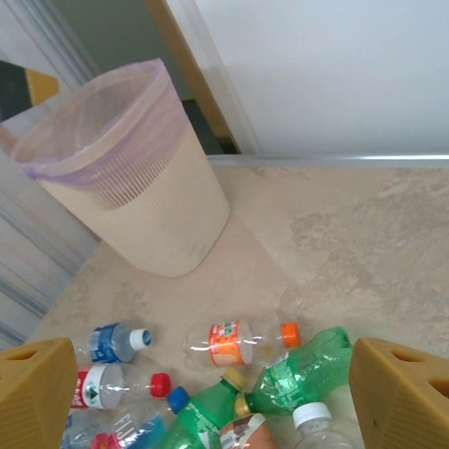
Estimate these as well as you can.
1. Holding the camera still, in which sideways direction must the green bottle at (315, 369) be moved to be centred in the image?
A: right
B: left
B
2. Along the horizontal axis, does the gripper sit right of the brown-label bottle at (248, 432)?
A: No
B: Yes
A
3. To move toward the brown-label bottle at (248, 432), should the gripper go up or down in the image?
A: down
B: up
A
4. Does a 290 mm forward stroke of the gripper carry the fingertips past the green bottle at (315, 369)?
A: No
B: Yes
B
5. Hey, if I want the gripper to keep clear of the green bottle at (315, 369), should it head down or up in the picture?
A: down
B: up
B
